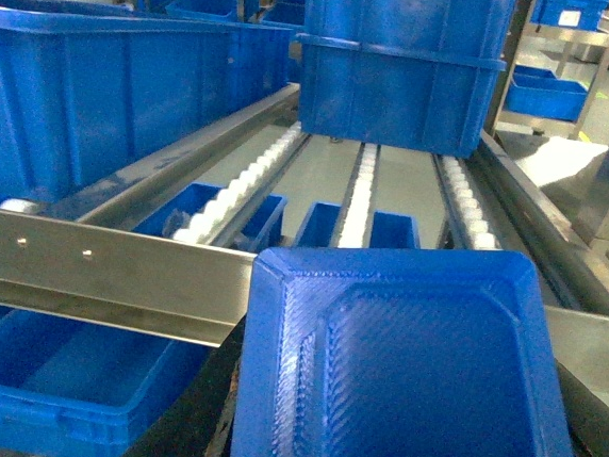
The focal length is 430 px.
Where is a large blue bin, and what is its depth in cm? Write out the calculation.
Location: (407, 29)
Endpoints: (307, 27), (499, 55)
Span in pixels = √((499 − 307)² + (55 − 27)²) = 194 px
True span ≈ 31.9 cm
Distance from the camera = focal length × true span / span in pixels = 430 × 31.9 / 194 = 70.7 cm
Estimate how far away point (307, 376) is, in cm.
6.0
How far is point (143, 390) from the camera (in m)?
0.662
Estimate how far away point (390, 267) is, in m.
0.065
